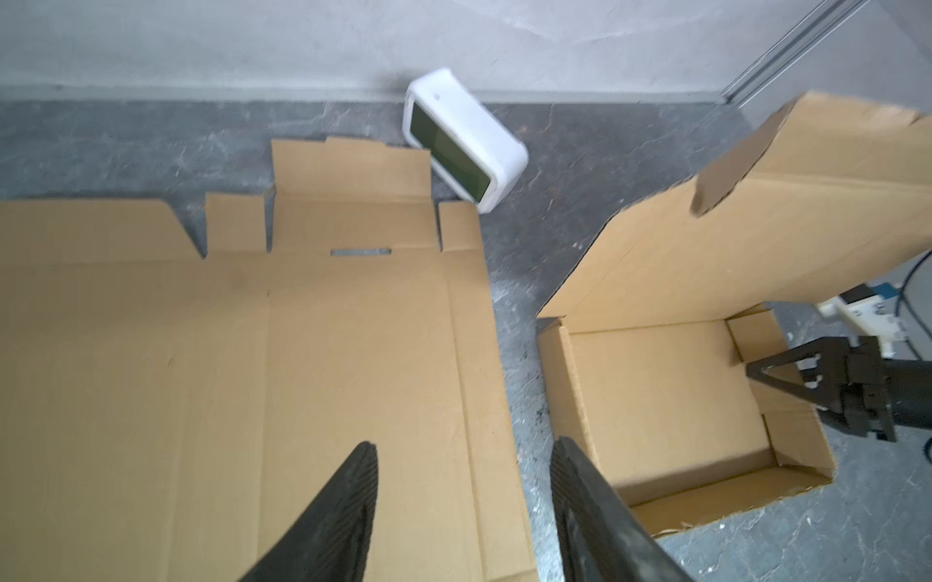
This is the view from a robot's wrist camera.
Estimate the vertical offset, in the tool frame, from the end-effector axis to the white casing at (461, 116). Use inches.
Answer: 2.9 up
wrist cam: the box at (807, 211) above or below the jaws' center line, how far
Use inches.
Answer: 1.1 up
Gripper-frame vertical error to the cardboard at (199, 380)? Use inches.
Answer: 3.7 down
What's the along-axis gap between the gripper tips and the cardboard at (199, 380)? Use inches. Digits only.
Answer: 5.3
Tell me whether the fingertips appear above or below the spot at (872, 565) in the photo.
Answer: Above
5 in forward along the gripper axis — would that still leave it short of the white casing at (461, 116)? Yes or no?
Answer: Yes
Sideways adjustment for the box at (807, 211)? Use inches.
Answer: 8.9 to the right
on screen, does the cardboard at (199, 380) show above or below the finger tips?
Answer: Above
